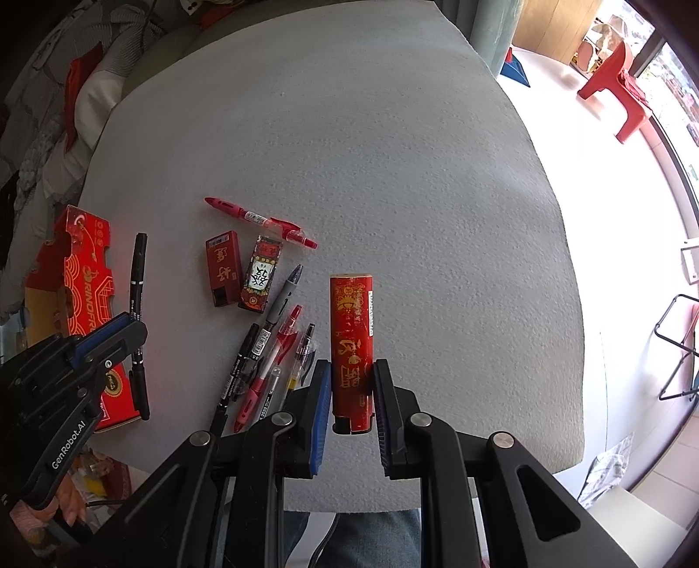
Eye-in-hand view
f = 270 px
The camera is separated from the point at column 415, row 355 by 0.222 m.
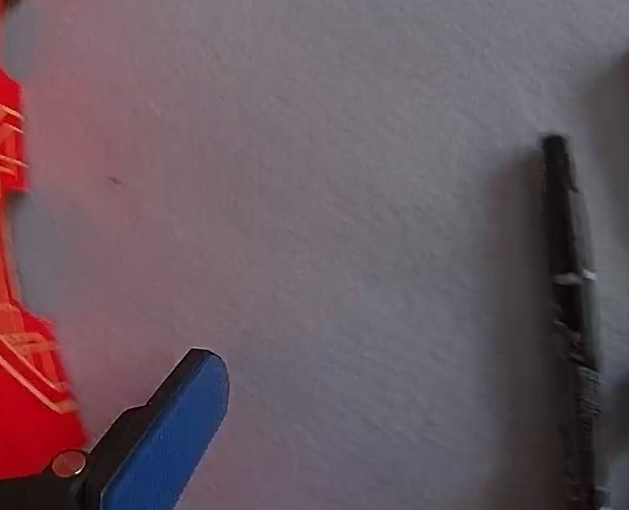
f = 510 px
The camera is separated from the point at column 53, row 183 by 0.149 m.
